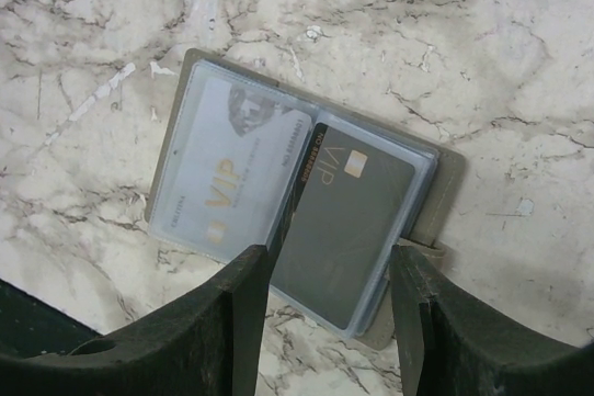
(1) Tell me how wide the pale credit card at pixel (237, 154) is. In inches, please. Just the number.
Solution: 2.4
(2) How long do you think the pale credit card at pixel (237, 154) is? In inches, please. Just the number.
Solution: 3.4
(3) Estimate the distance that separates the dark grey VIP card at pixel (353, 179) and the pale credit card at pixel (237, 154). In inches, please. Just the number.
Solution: 2.4
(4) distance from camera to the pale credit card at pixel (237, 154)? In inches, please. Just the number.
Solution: 9.3
